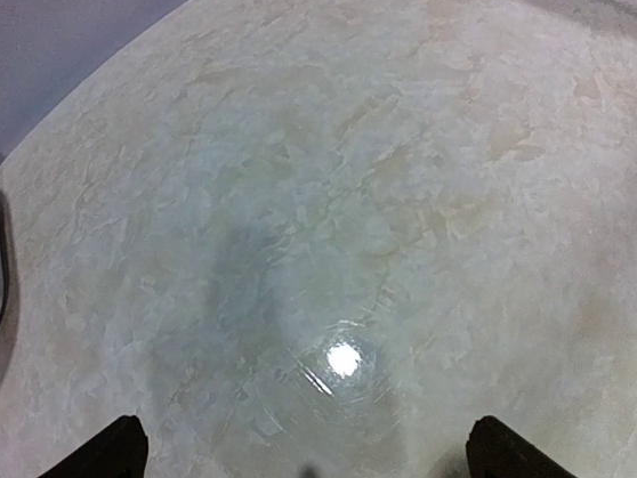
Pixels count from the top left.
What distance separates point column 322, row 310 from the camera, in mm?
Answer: 242 millimeters
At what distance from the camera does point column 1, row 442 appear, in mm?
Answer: 237 millimeters
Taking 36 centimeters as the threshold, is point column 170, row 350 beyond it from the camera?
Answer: nope
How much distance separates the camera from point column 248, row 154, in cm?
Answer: 31.1 centimeters
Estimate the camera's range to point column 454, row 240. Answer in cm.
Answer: 24.5 centimeters
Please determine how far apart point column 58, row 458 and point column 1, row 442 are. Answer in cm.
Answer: 8.5 centimeters
